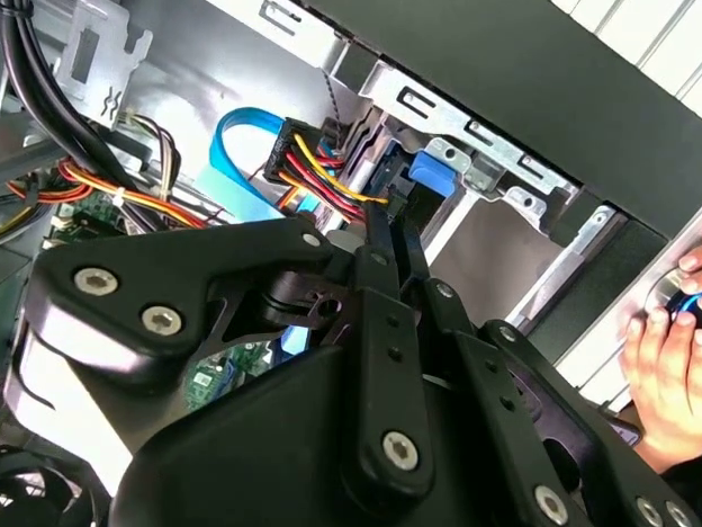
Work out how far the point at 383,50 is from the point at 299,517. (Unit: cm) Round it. roughly 12 centimetres
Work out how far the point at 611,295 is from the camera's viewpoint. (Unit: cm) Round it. roughly 16 centimetres
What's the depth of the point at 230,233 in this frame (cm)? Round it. roughly 10 centimetres
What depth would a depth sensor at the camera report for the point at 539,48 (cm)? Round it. roughly 13 centimetres
